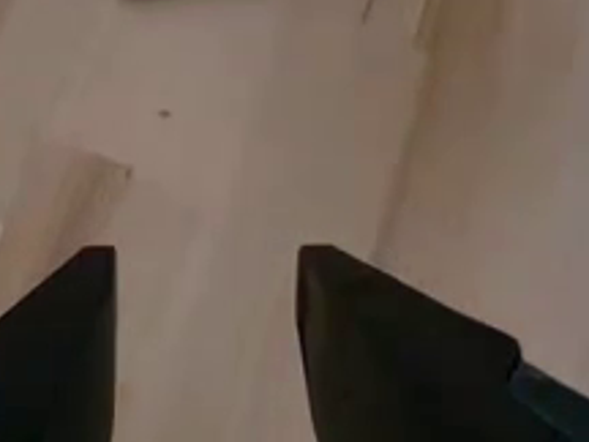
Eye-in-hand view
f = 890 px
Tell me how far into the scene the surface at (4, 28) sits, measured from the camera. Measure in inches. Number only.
8.6
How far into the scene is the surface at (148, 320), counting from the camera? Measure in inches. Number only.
8.7
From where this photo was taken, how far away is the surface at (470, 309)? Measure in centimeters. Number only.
25.2
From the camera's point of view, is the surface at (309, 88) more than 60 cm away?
no
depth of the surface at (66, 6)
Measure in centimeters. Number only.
22.6
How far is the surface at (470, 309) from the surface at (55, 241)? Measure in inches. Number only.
4.5
